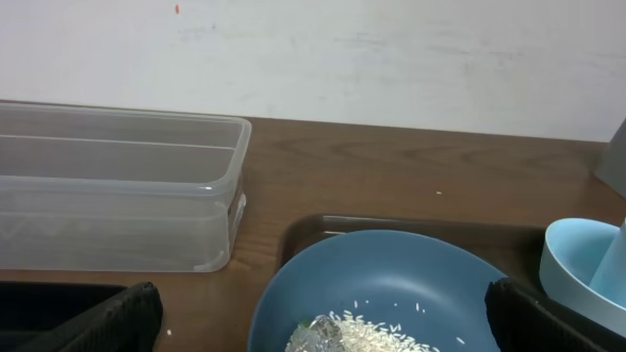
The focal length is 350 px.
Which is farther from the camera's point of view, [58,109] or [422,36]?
[422,36]

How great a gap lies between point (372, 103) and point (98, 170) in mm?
415

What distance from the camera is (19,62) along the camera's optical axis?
1.880 feet

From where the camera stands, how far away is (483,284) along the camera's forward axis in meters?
0.265

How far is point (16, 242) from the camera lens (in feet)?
0.924

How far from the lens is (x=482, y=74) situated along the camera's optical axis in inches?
22.28

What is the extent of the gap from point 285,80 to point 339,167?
0.194 metres

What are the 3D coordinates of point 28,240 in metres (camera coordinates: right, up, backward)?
(-0.227, -0.052, -0.281)

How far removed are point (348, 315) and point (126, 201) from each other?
0.190 metres

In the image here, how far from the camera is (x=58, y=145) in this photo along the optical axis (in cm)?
37.3

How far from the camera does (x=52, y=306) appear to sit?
10.39 inches

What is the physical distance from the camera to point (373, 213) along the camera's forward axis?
401 mm

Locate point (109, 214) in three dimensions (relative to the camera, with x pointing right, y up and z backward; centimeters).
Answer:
(-15.5, -2.9, -26.7)

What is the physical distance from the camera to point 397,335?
0.259 metres

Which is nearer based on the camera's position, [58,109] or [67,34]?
[58,109]

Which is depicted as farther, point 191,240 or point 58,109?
point 58,109

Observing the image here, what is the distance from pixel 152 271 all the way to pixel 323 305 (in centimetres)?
15.1

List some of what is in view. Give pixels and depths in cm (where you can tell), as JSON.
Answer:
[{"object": "clear tub", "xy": [100, 186]}, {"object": "bowl", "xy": [408, 277], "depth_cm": 29.4}]
